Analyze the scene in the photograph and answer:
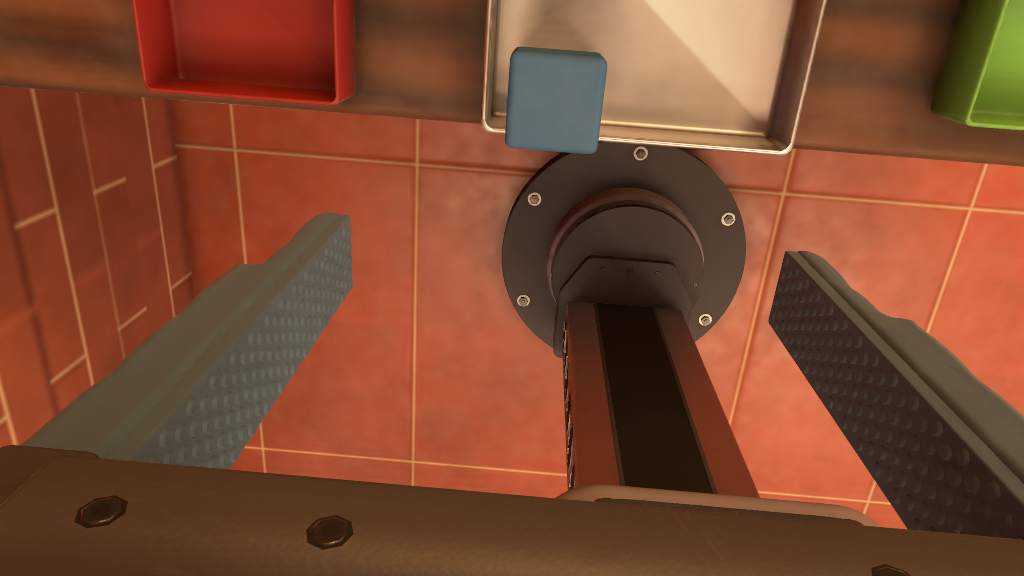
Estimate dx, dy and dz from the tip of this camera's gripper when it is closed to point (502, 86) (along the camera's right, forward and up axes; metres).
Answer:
(-0.023, 0.306, 0.146)

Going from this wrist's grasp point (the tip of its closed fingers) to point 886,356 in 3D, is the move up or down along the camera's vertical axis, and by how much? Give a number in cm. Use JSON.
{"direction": "down", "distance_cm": 2.0}

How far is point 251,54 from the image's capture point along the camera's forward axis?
1.687 ft

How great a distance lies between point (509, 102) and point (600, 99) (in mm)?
57

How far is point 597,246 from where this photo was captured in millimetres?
1241

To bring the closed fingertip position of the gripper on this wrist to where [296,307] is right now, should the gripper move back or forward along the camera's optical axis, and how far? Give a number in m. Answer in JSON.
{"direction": "back", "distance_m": 0.048}

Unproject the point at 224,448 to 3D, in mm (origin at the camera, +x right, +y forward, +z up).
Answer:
(-54, 128, -30)

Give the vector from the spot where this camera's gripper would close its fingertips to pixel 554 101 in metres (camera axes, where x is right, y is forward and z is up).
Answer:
(0.011, 0.216, 0.110)

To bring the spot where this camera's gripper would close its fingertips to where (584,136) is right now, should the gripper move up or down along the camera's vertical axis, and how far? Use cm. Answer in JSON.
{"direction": "up", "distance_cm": 9.0}

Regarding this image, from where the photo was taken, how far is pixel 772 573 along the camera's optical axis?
70mm

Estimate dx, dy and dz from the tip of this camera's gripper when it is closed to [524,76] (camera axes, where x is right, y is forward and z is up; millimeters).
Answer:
(-8, 211, 124)

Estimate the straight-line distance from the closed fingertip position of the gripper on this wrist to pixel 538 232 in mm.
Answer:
1132

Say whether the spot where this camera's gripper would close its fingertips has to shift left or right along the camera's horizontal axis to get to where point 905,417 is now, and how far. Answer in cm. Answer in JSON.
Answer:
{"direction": "right", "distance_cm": 6.0}

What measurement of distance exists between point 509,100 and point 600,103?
0.06 meters

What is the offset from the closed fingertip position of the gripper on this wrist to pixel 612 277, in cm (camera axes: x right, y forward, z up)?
(16.8, 103.8, 1.3)

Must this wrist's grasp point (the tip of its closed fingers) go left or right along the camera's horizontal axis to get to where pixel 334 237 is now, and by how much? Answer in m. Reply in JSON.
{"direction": "left", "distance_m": 0.065}

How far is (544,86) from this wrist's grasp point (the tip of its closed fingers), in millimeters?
244

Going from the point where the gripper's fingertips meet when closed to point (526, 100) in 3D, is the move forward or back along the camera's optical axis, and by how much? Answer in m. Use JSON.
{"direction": "forward", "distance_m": 0.217}

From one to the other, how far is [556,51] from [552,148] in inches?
2.38

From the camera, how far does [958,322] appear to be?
1416 millimetres
